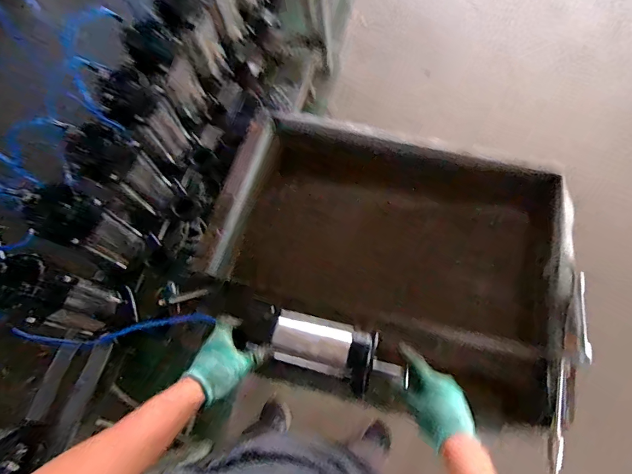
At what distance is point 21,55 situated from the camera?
1177 mm

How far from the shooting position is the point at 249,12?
1035 millimetres

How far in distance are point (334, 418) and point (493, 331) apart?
61.4cm

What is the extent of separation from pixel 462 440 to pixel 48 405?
0.723 m

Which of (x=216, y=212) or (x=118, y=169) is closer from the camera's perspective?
(x=118, y=169)

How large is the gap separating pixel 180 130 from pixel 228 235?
24.9 cm

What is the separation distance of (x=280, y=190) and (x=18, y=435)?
2.372 feet

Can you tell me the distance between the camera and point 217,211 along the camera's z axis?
0.850 m

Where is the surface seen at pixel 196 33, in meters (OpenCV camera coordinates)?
(-0.260, -0.445, 0.856)

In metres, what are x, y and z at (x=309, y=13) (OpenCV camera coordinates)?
(-0.027, -1.014, 1.741)

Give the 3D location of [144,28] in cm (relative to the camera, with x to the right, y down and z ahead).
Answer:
(-32.6, -39.7, 75.4)

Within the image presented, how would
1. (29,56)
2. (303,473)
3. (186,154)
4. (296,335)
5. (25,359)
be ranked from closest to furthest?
1. (303,473)
2. (296,335)
3. (25,359)
4. (186,154)
5. (29,56)

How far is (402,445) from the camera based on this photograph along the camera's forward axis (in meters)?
1.270

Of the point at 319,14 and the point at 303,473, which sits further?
the point at 319,14

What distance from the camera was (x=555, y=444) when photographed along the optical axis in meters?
0.607

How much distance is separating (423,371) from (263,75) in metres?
1.697

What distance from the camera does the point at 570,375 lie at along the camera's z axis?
639mm

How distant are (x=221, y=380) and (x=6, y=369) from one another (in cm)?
45.0

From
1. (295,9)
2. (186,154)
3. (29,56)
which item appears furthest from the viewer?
(295,9)

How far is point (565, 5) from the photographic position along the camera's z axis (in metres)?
1.973

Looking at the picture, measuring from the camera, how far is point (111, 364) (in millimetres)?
764

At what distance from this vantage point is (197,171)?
3.077ft
